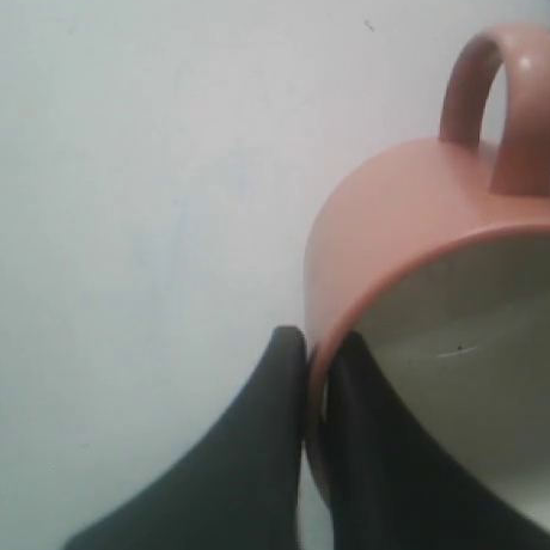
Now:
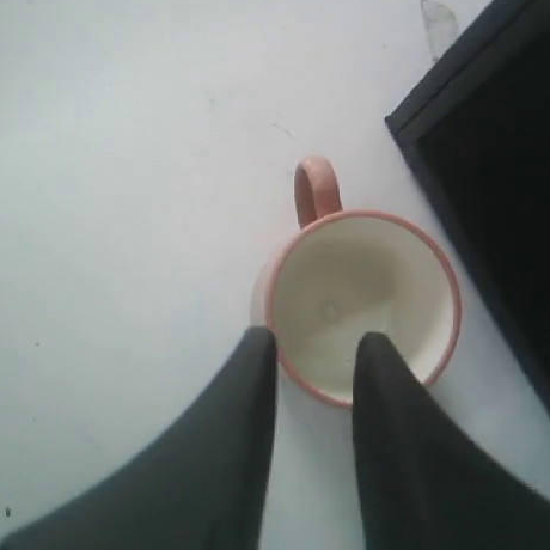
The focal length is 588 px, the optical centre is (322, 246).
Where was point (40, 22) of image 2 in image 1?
out of view
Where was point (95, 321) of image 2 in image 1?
[0, 190]
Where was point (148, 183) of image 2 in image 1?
out of view
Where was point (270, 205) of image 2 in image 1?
[314, 53]
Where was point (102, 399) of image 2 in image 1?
[2, 313]
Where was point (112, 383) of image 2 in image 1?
[21, 291]
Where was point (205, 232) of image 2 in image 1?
[199, 78]
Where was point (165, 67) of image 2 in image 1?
out of view
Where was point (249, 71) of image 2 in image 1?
out of view
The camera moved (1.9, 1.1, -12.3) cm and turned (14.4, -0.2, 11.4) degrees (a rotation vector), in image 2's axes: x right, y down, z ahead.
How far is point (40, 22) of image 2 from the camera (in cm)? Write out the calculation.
In image 1: out of view, so can't triangulate
Depth ~ 31.6 cm
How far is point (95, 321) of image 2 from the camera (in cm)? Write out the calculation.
In image 1: (0, 190)
Lens distortion: small
Corrected for the turn = (0, 190) rotated by (-14.4, 0.2, -11.4) degrees = (6, 404)
Disparity in x = 6 - 95 = -89 px
Pixels from centre = 6 - 322 = -316 px
Depth = (focal length * move right - pixels from centre * move ahead) / disparity = (588 * 1.9 - (-316) * (-12.3)) / (-89) = (1117.2 - 3886.8) / (-89) = -2769.6 / (-89) = 31.1 cm
